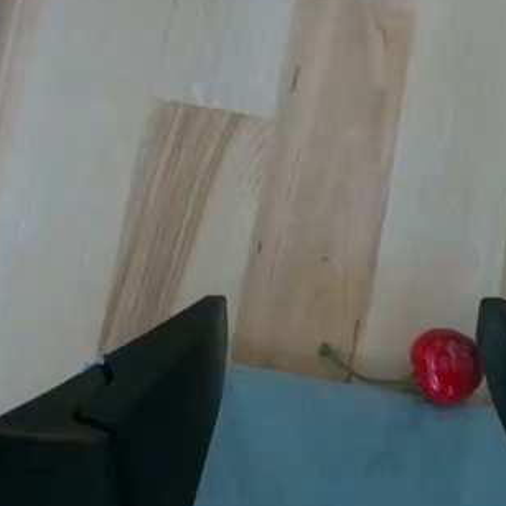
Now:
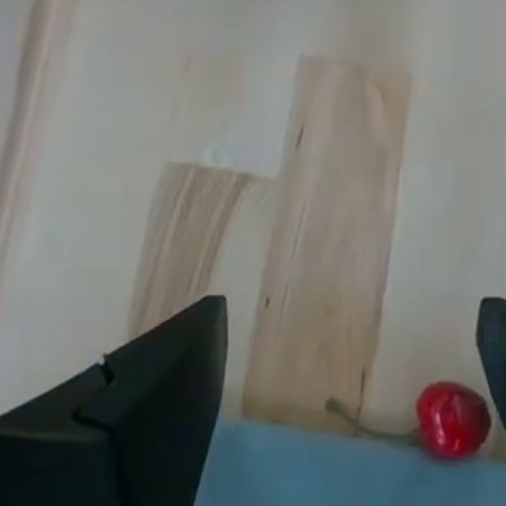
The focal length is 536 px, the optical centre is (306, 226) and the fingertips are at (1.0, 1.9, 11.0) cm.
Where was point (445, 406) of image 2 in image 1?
[439, 352]
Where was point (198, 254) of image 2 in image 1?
[188, 198]
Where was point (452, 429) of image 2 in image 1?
[445, 375]
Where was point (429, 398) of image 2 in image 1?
[423, 344]
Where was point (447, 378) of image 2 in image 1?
[442, 325]
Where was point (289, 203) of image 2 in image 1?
[283, 146]
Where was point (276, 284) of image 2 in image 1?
[268, 229]
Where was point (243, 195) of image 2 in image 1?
[235, 136]
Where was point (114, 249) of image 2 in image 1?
[100, 193]
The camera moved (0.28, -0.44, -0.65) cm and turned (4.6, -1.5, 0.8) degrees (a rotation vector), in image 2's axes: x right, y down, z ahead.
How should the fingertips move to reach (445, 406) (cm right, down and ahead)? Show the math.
Match in image 1: (439, 352)
Lens distortion: small
Corrected for the turn = (439, 352) rotated by (-4.6, 1.5, -0.8) degrees = (459, 397)
Disparity in x = 459 − 445 = 14 px
Pixels from centre = 459 − 306 = 153 px
Depth = (focal length × move right − pixels from centre × move ahead) / disparity = (536 × 0.28 − 153 × (-0.65)) / 14 = (150.08 − (-99.45)) / 14 = 249.53 / 14 = 17.8 cm
Right of the camera = (x − centre x) × depth / focal length = (445 − 306) × 17.8 / 536 = 4.6 cm
Down from the camera = (y − centre y) × depth / focal length = (406 − 226) × 17.8 / 536 = 6.0 cm
Offset = (right, down, depth) − fingertips = (4.6, 6.0, 17.8) − (1.0, 1.9, 11.0) = (3.6, 4.1, 6.8) cm
Between the fingers? no
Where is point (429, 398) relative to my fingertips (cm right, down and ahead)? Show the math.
Match in image 1: (423, 344)
Lens distortion: small
Corrected for the turn = (423, 344) rotated by (-4.6, 1.5, -0.8) degrees = (442, 389)
Disparity in x = 442 − 429 = 13 px
Pixels from centre = 442 − 306 = 136 px
Depth = (focal length × move right − pixels from centre × move ahead) / disparity = (536 × 0.28 − 136 × (-0.65)) / 13 = (150.08 − (-88.4)) / 13 = 238.48 / 13 = 18.3 cm
Right of the camera = (x − centre x) × depth / focal length = (429 − 306) × 18.3 / 536 = 4.2 cm
Down from the camera = (y − centre y) × depth / focal length = (398 − 226) × 18.3 / 536 = 5.9 cm
Offset = (right, down, depth) − fingertips = (4.2, 5.9, 18.3) − (1.0, 1.9, 11.0) = (3.2, 4.0, 7.3) cm
Between the fingers? no
